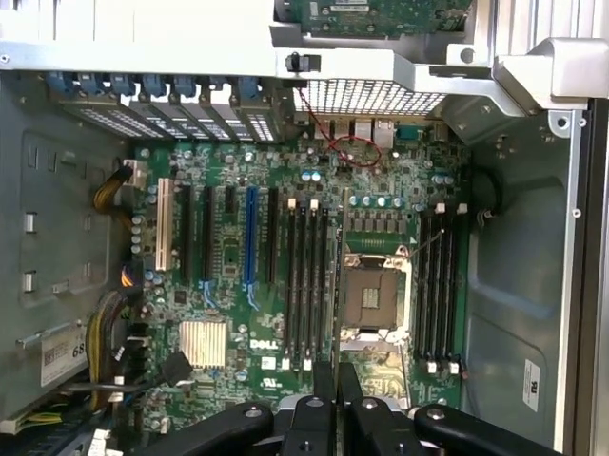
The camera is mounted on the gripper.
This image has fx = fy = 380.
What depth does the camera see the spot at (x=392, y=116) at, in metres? 0.323 metres
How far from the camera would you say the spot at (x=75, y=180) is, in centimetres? 28.5 centimetres
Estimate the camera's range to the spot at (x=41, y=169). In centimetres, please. 24.8 centimetres
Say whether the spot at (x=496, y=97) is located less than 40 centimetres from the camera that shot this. yes
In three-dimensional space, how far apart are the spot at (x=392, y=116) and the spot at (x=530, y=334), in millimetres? 200 millimetres
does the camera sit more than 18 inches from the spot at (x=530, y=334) no
